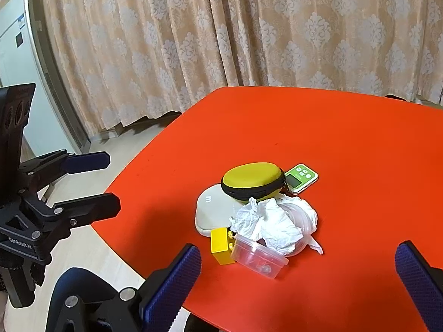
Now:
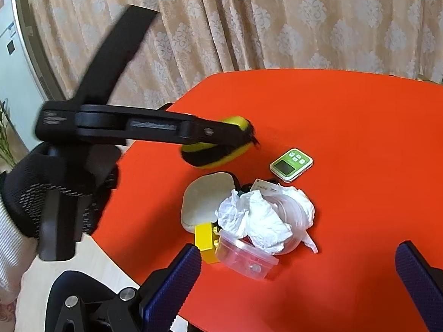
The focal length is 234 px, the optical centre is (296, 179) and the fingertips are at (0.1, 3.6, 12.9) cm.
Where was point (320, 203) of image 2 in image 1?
[323, 213]
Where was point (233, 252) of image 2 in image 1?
[249, 253]
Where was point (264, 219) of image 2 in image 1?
[279, 223]
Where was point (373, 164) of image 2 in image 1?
[372, 181]
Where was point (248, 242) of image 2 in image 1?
[262, 244]
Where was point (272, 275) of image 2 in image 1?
[281, 275]
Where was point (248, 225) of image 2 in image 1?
[263, 229]
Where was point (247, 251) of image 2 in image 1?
[263, 252]
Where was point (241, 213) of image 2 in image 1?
[256, 219]
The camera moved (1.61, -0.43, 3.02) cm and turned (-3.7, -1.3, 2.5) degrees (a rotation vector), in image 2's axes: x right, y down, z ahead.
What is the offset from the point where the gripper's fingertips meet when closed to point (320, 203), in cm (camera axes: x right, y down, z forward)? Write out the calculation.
In image 1: (323, 213)
Lens distortion: small
Without the rotation = (323, 213) rotated by (3.7, 1.3, -2.5) degrees = (329, 196)
Parallax in x = 329 - 320 = 9 px, too small to triangulate
Depth ≈ 26.1 cm
Right of the camera = (x - centre x) × depth / focal length = (320 - 296) × 26.1 / 234 = 2.7 cm
Down from the camera = (y - centre y) × depth / focal length = (203 - 179) × 26.1 / 234 = 2.7 cm
Offset = (right, down, depth) - fingertips = (2.7, 2.7, 26.1) - (0.1, 3.6, 12.9) = (2.6, -0.9, 13.2) cm
Would closing now pinch that exact spot? no
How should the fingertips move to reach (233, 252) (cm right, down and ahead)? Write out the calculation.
In image 1: (249, 253)
Lens distortion: too large to triangulate
Depth ≈ 18.2 cm
Right of the camera ≈ -5.3 cm
Down from the camera ≈ 6.0 cm
Offset = (right, down, depth) - fingertips = (-5.3, 6.0, 18.2) - (0.1, 3.6, 12.9) = (-5.4, 2.4, 5.3) cm
Would closing now pinch that exact spot? no
